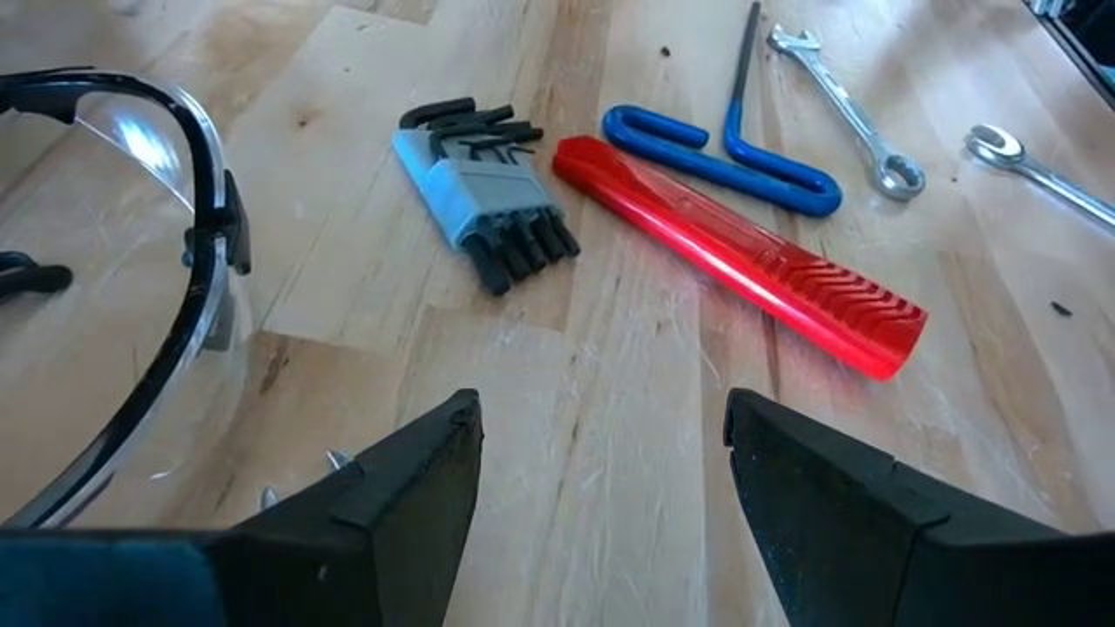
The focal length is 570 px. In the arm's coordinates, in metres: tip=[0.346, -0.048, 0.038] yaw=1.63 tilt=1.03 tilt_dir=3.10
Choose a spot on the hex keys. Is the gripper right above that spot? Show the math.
Hex keys: pixel (488, 192)
Going straight down, the gripper lands at: (571, 503)
Gap right in the image ≈ -0.030 m
Gap up in the image ≈ 0.095 m
Image right, in the arm's axes = (cos(yaw), sin(yaw)) = (cos(1.63), sin(1.63)) = (-0.059, 0.998)
Image up, in the arm's axes = (-sin(yaw), cos(yaw)) = (-0.998, -0.059)
Move = gap right · image right + gap up · image up = -0.030 · (-0.059, 0.998) + 0.095 · (-0.998, -0.059) = (-0.093, -0.036) m
Goal = tip + move = (0.346, -0.048) + (-0.093, -0.036) = (0.253, -0.084) m
Distance to move = √((-0.093)² + (-0.036)²) = 0.100 m
Lined up (within 0.02 m)? 0.100 ≥ 0.02, so no
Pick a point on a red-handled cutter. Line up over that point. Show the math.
Red-handled cutter: pixel (741, 262)
Going straight down, the gripper lands at: (571, 503)
Gap right in the image ≈ 0.056 m
Gap up in the image ≈ 0.080 m
Image right, in the arm's axes = (cos(yaw), sin(yaw)) = (cos(1.63), sin(1.63)) = (-0.059, 0.998)
Image up, in the arm's axes = (-sin(yaw), cos(yaw)) = (-0.998, -0.059)
Move = gap right · image right + gap up · image up = 0.056 · (-0.059, 0.998) + 0.080 · (-0.998, -0.059) = (-0.083, 0.051) m
Goal = tip + move = (0.346, -0.048) + (-0.083, 0.051) = (0.263, 0.003) m
Distance to move = √((-0.083)² + 0.051²) = 0.097 m
Lined up before the move (within 0.02 m)? 0.097 ≥ 0.02, so no
